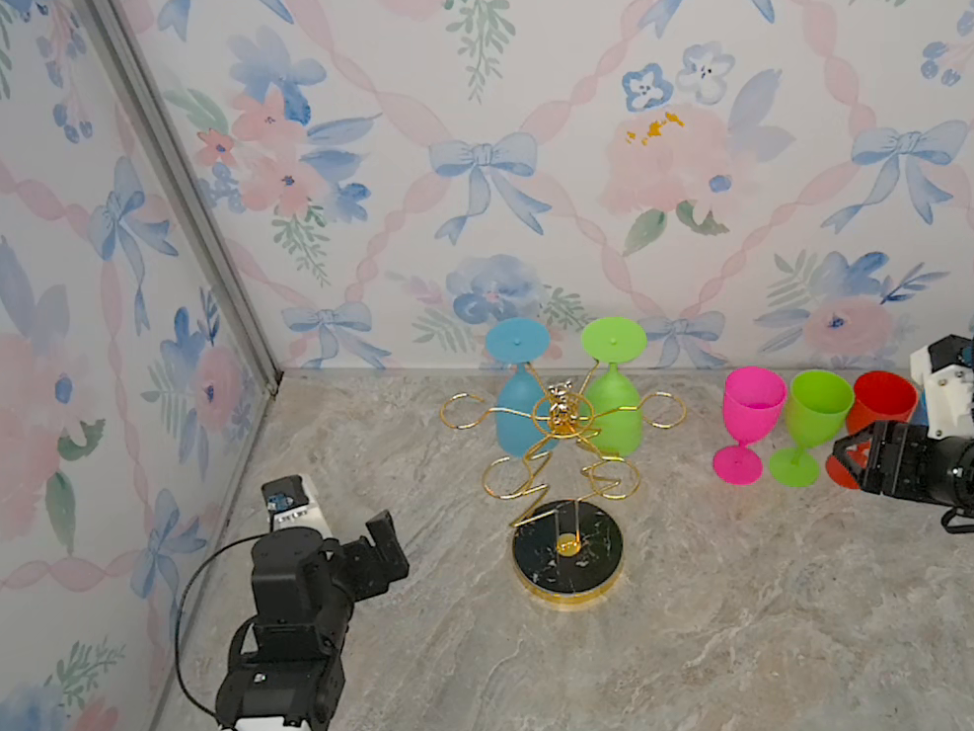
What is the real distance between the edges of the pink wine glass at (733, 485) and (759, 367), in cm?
19.5
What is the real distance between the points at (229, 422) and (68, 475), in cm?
39.4
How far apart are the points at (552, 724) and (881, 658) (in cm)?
42.1
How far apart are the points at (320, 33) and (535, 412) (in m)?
0.518
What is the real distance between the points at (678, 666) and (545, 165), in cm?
67.7
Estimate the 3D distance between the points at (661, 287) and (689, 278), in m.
0.046
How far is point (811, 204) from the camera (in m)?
1.034
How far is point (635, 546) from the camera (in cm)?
102.8
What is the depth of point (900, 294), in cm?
115.1
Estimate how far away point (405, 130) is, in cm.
95.3
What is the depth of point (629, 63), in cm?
89.4
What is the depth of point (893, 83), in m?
0.909
